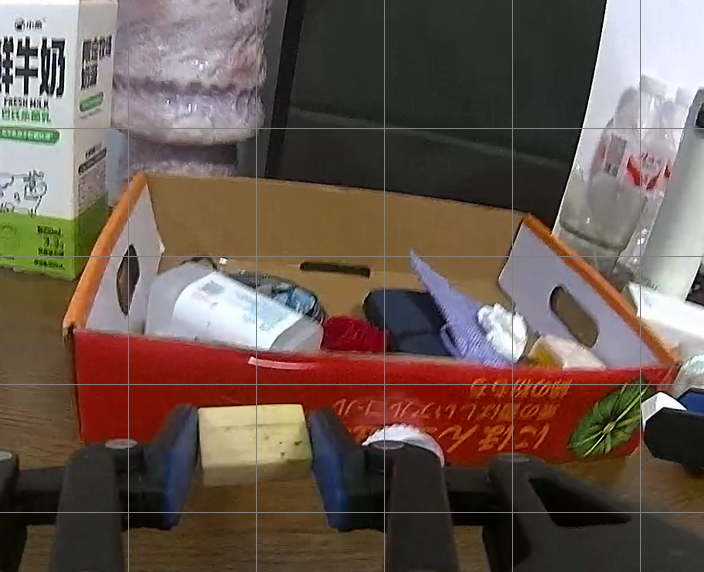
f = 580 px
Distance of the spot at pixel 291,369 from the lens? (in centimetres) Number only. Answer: 23.9
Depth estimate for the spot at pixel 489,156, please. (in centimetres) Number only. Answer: 47.1
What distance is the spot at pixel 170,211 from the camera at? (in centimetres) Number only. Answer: 42.8
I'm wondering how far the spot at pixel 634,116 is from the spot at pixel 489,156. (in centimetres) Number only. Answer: 23.7
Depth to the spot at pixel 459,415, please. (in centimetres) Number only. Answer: 27.3
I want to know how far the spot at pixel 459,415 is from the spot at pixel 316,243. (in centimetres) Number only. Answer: 23.1
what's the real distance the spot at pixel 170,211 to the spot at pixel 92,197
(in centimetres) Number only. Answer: 6.5
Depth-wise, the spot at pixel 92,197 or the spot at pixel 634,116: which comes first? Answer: spot at pixel 92,197
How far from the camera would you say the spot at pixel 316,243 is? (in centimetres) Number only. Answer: 46.5
